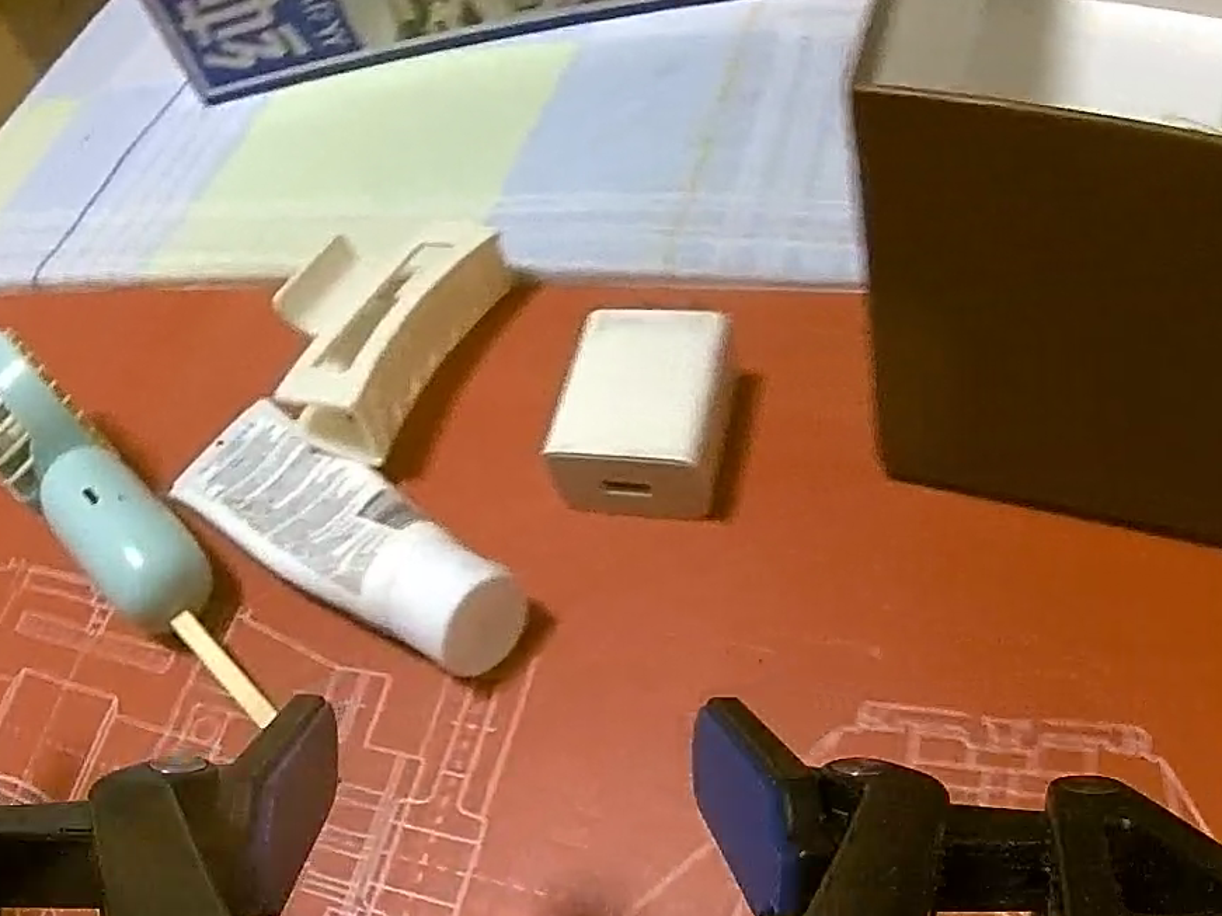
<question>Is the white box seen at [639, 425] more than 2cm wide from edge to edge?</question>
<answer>Yes.</answer>
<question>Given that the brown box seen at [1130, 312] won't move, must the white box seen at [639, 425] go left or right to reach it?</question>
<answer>Right.</answer>
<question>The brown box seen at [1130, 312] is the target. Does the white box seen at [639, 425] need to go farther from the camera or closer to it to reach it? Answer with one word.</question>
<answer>Closer.</answer>
